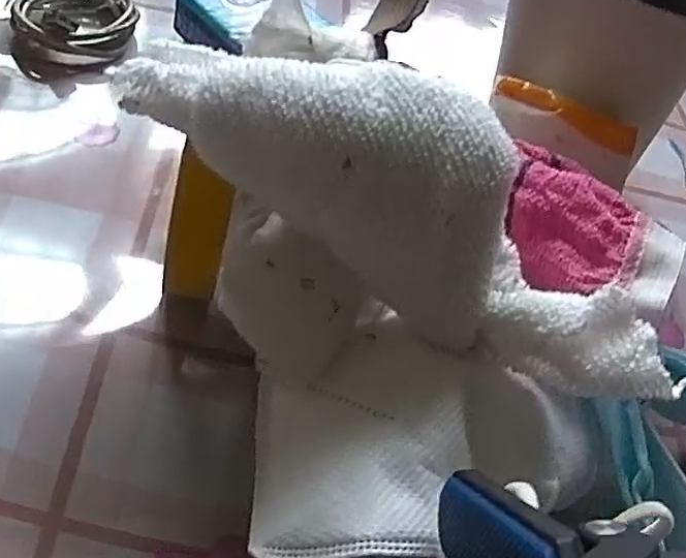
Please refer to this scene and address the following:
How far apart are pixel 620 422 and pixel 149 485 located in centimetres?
12.4

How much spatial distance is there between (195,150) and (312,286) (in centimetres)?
4.4

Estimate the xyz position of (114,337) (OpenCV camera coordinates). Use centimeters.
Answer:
(-6.7, 1.7, 22.1)

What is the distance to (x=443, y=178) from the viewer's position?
16.8cm

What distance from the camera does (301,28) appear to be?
0.23 meters

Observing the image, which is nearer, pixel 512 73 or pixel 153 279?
pixel 153 279

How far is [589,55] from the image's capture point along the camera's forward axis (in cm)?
25.0

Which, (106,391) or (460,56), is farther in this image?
(460,56)

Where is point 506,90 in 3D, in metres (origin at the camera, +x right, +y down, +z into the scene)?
(0.057, -0.064, 0.255)

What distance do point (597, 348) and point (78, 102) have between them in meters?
0.22

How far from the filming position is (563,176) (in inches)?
8.33

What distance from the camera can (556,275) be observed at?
0.657 feet

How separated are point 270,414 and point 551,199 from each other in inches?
3.76

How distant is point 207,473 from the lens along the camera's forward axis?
19.9 cm

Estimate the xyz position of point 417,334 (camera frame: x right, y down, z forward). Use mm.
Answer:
(19, 13, 190)

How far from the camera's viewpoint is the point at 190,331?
0.751 feet

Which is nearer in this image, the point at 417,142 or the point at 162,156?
the point at 417,142

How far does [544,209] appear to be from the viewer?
0.21m

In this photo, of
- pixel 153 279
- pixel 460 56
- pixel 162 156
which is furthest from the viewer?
pixel 460 56

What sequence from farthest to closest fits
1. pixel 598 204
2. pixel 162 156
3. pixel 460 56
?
pixel 460 56 → pixel 162 156 → pixel 598 204

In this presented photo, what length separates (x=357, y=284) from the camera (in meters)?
0.20

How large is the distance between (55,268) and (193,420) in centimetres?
7.0

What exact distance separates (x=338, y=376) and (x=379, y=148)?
5.6 cm
